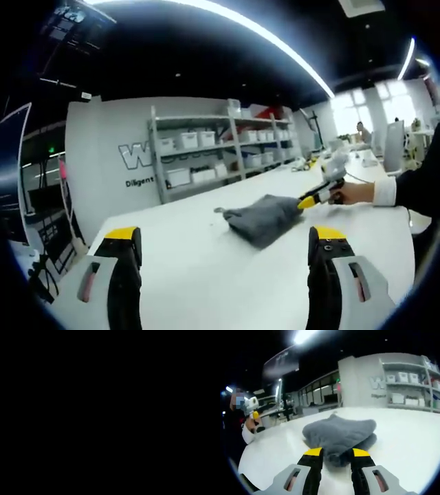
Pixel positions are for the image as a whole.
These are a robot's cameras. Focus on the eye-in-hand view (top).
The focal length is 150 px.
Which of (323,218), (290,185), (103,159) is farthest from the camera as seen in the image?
(103,159)

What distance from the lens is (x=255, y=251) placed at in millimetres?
274

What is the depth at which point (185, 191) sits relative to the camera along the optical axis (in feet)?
8.820

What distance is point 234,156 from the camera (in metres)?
3.545

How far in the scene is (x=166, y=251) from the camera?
33.1 cm

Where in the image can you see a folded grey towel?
(265,216)

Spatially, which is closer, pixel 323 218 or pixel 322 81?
pixel 323 218

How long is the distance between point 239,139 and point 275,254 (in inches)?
127.46

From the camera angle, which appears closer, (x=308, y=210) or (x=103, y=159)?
(x=308, y=210)

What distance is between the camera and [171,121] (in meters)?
2.239

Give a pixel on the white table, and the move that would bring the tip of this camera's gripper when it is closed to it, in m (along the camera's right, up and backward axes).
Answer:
[199, 282], offset (-0.040, -0.168, -0.078)

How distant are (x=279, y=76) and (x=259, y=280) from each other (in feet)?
12.978

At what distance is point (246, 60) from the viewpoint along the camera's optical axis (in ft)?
7.600

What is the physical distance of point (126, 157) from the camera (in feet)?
7.173

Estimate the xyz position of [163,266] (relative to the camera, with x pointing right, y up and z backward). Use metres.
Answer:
(-0.139, -0.238, -0.257)

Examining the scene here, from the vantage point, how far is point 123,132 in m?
2.174

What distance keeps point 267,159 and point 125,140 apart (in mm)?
3249

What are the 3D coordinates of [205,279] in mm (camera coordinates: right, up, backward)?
(-31, -216, -209)

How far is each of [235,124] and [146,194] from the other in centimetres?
246.4
